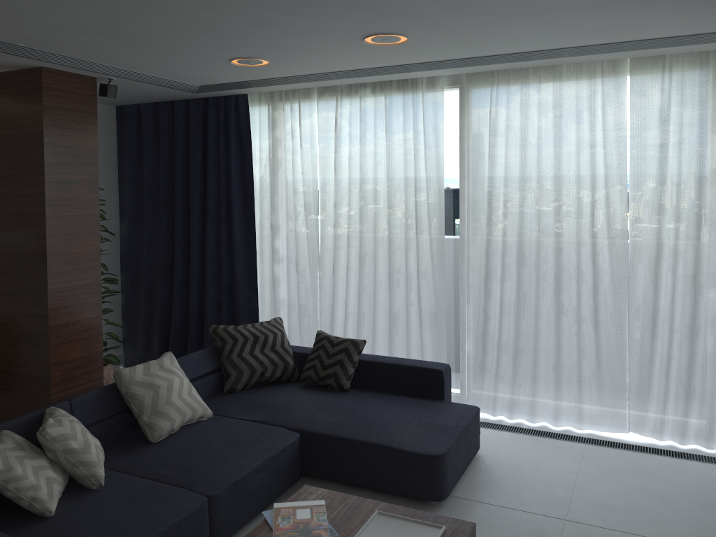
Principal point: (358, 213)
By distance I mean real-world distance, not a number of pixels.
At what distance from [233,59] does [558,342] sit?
293cm

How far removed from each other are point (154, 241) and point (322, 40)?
3235 mm

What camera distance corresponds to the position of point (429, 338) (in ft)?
15.9

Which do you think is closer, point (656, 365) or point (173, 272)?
point (656, 365)

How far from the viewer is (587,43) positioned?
3.65m

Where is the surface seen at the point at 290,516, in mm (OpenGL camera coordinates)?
(-278, -1248, -2545)

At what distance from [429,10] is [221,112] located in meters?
3.01

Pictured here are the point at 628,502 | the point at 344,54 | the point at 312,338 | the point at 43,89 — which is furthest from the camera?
the point at 312,338

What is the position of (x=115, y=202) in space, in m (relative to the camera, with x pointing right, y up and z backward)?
(-2.38, 0.11, -6.05)

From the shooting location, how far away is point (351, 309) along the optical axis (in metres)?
5.14

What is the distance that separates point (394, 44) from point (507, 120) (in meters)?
1.25

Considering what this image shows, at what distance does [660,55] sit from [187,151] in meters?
3.98

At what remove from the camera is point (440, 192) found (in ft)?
15.6

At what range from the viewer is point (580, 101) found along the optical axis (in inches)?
167

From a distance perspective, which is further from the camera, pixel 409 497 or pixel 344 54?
pixel 344 54

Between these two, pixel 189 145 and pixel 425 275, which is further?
pixel 189 145

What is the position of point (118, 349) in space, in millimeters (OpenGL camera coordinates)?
(-2367, -1350, -6104)

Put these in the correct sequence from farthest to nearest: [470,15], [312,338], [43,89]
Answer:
1. [312,338]
2. [43,89]
3. [470,15]

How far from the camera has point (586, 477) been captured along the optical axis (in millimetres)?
3632

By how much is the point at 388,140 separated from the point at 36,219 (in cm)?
260

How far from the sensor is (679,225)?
13.2 feet

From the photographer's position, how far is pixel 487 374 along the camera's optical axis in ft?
15.1

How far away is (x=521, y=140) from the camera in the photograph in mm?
4394
